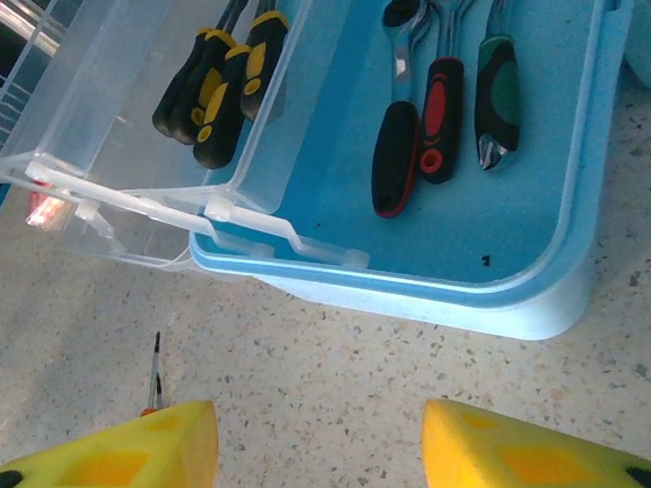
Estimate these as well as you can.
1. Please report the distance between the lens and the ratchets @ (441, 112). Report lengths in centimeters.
~21.5 cm
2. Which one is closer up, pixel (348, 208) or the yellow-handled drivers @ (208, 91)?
the yellow-handled drivers @ (208, 91)
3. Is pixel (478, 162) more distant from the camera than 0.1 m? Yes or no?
yes
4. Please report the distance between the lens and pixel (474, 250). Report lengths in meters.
~0.197 m
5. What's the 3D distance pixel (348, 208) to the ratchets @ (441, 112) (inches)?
~2.6 in
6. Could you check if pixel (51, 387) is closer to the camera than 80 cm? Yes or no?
yes
